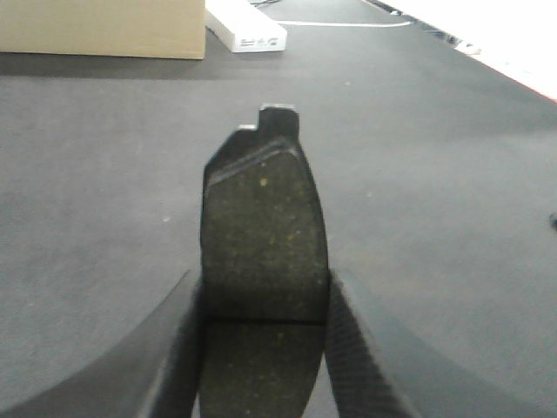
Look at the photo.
> Tell me how far into the scene the spot at pixel column 154, row 217 sits, measured from the camera. Report lengths in cm.
about 50.5 cm
> how far apart the spot at pixel column 154, row 217 and the spot at pixel column 273, row 261
Report lengths in cm.
about 41.0 cm
> which is deeper the spot at pixel column 352, row 57 or the spot at pixel column 405, row 387
the spot at pixel column 352, row 57
